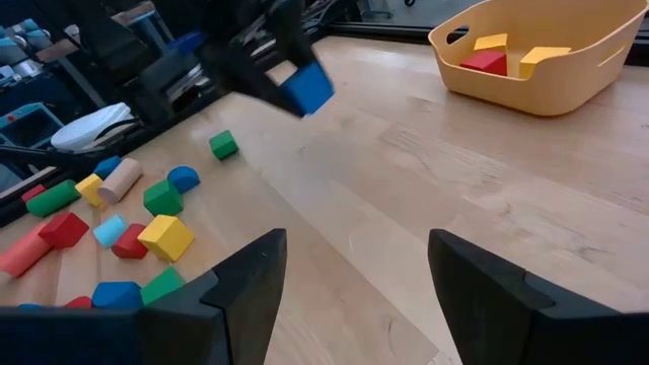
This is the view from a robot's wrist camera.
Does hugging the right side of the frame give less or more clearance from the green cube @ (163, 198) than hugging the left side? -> more
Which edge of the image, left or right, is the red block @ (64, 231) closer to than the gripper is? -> left
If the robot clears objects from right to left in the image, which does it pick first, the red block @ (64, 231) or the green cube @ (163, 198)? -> the green cube
